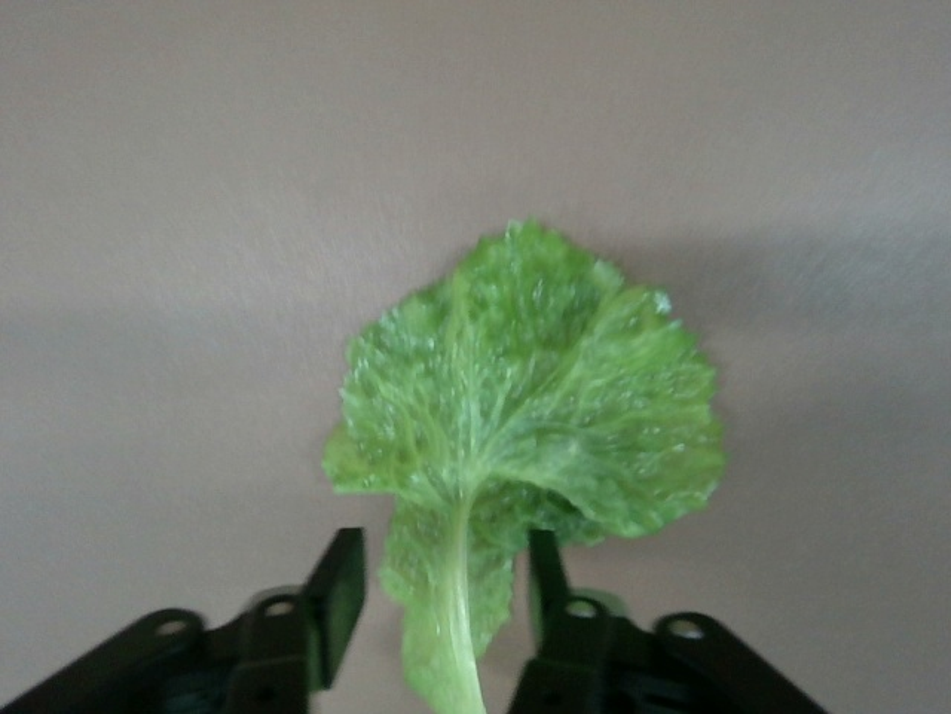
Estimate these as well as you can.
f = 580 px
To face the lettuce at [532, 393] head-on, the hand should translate 27mm right and 50mm up.
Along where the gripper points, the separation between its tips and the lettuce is 28mm.
